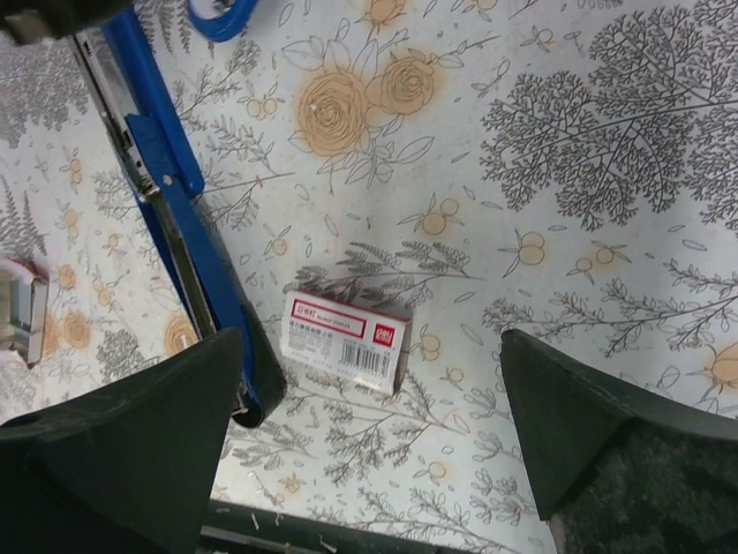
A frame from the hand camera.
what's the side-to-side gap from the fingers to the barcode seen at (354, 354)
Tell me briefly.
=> For the barcode seen at (354, 354): 9 millimeters to the left.
